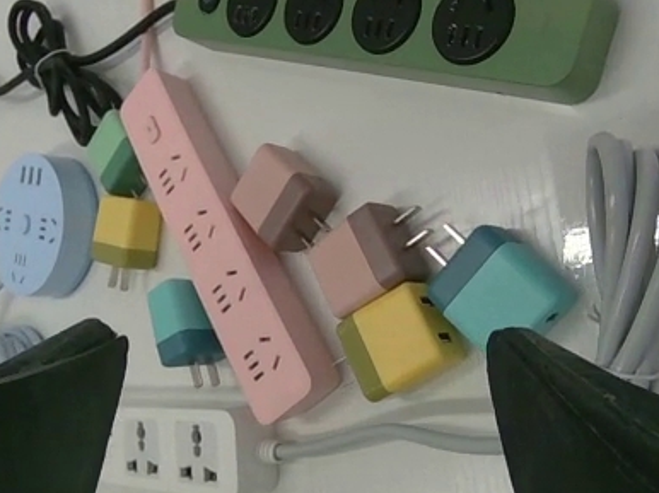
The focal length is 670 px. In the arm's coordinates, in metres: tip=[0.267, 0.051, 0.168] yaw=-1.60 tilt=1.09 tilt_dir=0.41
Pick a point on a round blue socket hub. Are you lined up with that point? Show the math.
Round blue socket hub: pixel (48, 200)
Going straight down, the gripper lands at: (558, 317)
Error right in the image ≈ -0.348 m
Error up in the image ≈ 0.076 m
Image right, in the arm's axes = (cos(yaw), sin(yaw)) = (cos(-1.60), sin(-1.60)) = (-0.029, -1.000)
Image up, in the arm's axes = (-sin(yaw), cos(yaw)) = (1.000, -0.029)
Move = error right × image right + error up × image up = -0.348 × (-0.029, -1.000) + 0.076 × (1.000, -0.029) = (0.086, 0.346) m
Target = tip + move = (0.267, 0.051) + (0.086, 0.346) = (0.353, 0.397) m
Distance to move = √(0.086² + 0.346²) = 0.357 m
Lined up (within 0.02 m)? 0.357 ≥ 0.02, so no
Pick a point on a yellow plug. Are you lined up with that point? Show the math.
Yellow plug: pixel (396, 340)
Going straight down, the gripper lands at: (558, 317)
Error right in the image ≈ -0.062 m
Error up in the image ≈ -0.011 m
Image right, in the arm's axes = (cos(yaw), sin(yaw)) = (cos(-1.60), sin(-1.60)) = (-0.029, -1.000)
Image up, in the arm's axes = (-sin(yaw), cos(yaw)) = (1.000, -0.029)
Move = error right × image right + error up × image up = -0.062 × (-0.029, -1.000) + (-0.011) × (1.000, -0.029) = (-0.009, 0.062) m
Target = tip + move = (0.267, 0.051) + (-0.009, 0.062) = (0.258, 0.113) m
Distance to move = √((-0.009)² + 0.062²) = 0.063 m
Lined up (within 0.02 m)? 0.063 ≥ 0.02, so no
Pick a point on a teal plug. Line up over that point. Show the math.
Teal plug: pixel (495, 285)
Going straight down, the gripper lands at: (558, 317)
Error right in the image ≈ -0.016 m
Error up in the image ≈ 0.013 m
Image right, in the arm's axes = (cos(yaw), sin(yaw)) = (cos(-1.60), sin(-1.60)) = (-0.029, -1.000)
Image up, in the arm's axes = (-sin(yaw), cos(yaw)) = (1.000, -0.029)
Move = error right × image right + error up × image up = -0.016 × (-0.029, -1.000) + 0.013 × (1.000, -0.029) = (0.013, 0.016) m
Target = tip + move = (0.267, 0.051) + (0.013, 0.016) = (0.280, 0.067) m
Distance to move = √(0.013² + 0.016²) = 0.021 m
Lined up already (within 0.02 m)? 0.021 ≥ 0.02, so no
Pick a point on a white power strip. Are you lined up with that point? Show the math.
White power strip: pixel (180, 451)
Going straight down, the gripper lands at: (558, 317)
Error right in the image ≈ -0.200 m
Error up in the image ≈ -0.078 m
Image right, in the arm's axes = (cos(yaw), sin(yaw)) = (cos(-1.60), sin(-1.60)) = (-0.029, -1.000)
Image up, in the arm's axes = (-sin(yaw), cos(yaw)) = (1.000, -0.029)
Move = error right × image right + error up × image up = -0.200 × (-0.029, -1.000) + (-0.078) × (1.000, -0.029) = (-0.072, 0.202) m
Target = tip + move = (0.267, 0.051) + (-0.072, 0.202) = (0.195, 0.253) m
Distance to move = √((-0.072)² + 0.202²) = 0.214 m
Lined up (within 0.02 m)? 0.214 ≥ 0.02, so no
